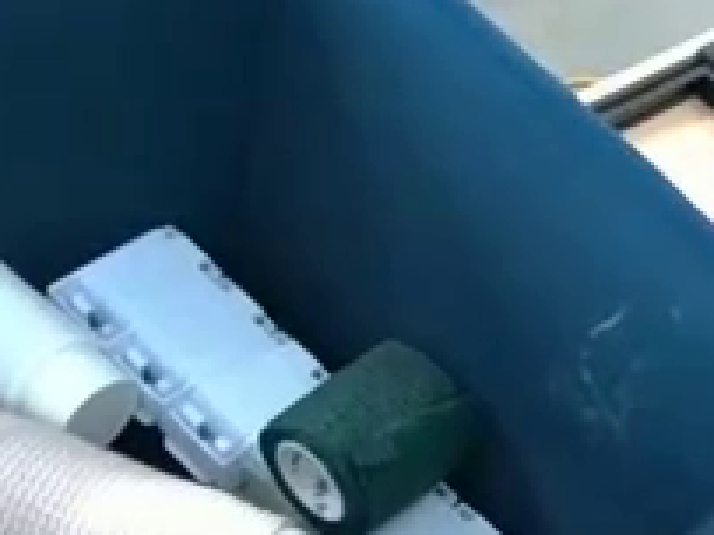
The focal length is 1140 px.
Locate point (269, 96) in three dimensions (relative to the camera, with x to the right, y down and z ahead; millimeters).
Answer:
(-30, -62, 444)

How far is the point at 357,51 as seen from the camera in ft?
1.31

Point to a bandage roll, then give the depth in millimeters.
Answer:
(29, 508), 353 millimeters

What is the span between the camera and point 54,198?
1.426 feet

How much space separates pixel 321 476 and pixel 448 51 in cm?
14.0

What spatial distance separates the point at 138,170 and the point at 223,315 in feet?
0.21

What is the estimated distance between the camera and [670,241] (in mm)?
327

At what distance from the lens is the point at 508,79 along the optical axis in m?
0.36

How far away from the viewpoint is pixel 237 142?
1.499 ft

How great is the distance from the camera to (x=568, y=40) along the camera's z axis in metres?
2.42

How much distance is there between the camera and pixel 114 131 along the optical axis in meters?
0.43

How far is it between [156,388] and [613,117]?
1.460 feet

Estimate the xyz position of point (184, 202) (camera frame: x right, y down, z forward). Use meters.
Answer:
(-0.063, -0.024, 0.462)

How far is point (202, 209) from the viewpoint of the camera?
18.41 inches
